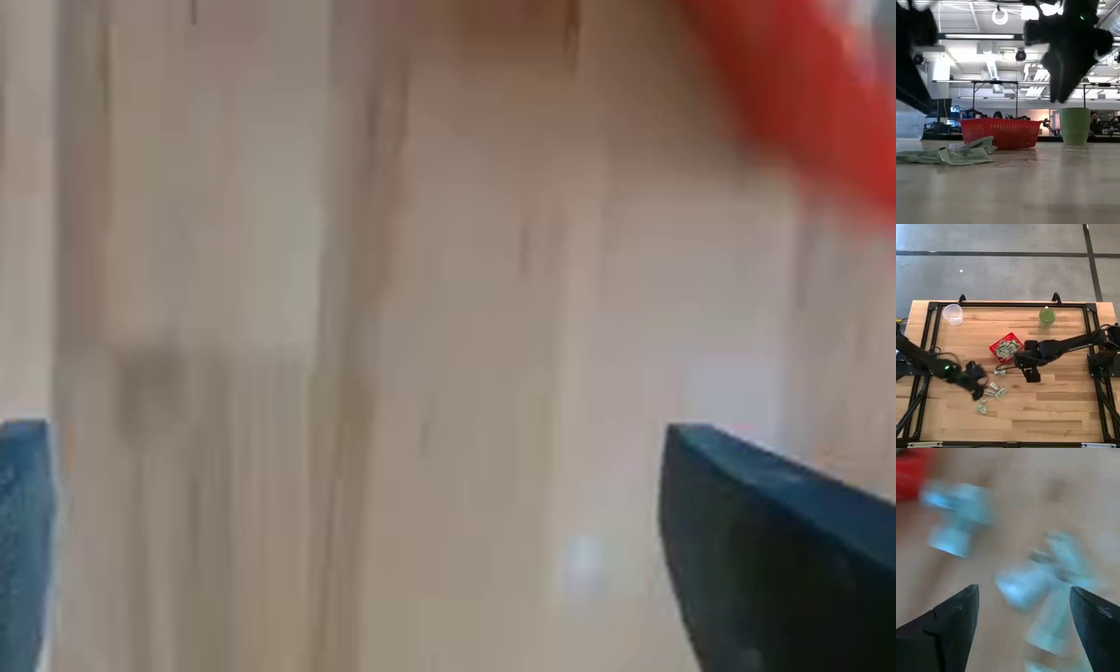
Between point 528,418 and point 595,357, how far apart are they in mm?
16

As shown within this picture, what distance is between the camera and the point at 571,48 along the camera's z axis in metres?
0.204

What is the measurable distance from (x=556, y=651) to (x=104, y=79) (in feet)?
0.430

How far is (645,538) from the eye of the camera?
0.735 feet

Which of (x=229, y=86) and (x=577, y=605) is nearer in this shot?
(x=229, y=86)

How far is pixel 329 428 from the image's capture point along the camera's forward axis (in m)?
0.201

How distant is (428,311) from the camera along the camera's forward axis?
20.4cm

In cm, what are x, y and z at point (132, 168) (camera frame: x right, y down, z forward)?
(-5.2, -2.7, 18.4)

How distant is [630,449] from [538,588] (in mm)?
30

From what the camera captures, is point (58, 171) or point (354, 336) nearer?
point (58, 171)

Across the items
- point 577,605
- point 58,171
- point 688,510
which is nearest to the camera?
point 688,510

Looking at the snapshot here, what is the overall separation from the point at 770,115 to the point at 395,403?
0.082m

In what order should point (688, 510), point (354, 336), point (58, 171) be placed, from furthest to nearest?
1. point (354, 336)
2. point (58, 171)
3. point (688, 510)

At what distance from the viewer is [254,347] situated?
19.5 centimetres

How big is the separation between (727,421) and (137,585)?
0.366 feet

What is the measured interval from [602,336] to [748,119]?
0.047 meters

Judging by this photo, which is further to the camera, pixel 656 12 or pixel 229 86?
pixel 656 12

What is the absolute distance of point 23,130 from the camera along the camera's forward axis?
0.580ft

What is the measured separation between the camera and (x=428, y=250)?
0.202m

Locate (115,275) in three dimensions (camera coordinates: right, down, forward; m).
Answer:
(-0.055, -0.010, 0.185)

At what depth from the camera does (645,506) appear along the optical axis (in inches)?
8.78

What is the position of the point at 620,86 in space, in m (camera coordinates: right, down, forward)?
(0.029, -0.044, 0.209)

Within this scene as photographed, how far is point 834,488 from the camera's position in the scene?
0.316ft
